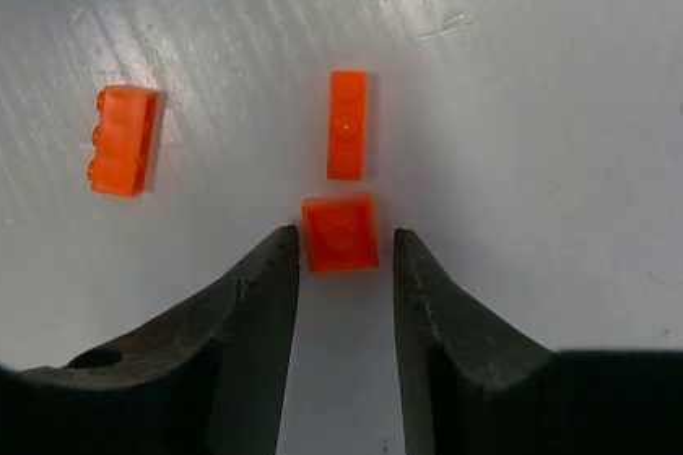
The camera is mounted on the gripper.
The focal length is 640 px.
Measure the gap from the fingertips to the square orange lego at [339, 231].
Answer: 4 millimeters
